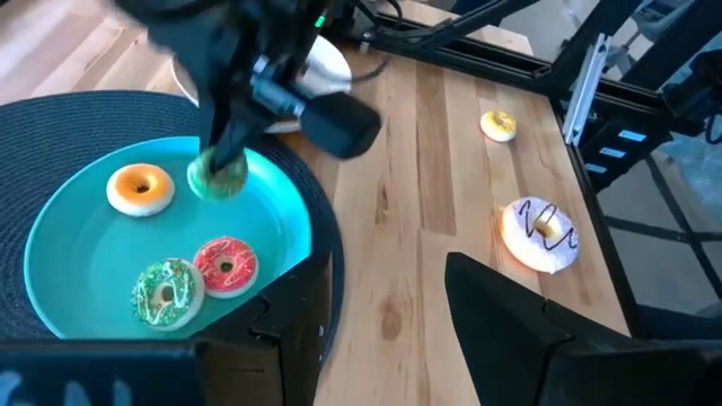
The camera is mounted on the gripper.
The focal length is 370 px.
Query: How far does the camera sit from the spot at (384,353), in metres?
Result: 0.300 m.
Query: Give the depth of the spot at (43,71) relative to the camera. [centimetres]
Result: Estimated at 37.9 cm.
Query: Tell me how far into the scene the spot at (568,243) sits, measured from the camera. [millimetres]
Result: I'd say 380 mm.
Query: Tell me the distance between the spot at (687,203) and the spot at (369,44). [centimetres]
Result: Somewhere around 254.1 cm.
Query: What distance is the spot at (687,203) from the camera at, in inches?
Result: Roughly 85.6 in.
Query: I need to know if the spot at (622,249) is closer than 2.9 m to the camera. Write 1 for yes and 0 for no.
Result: 1
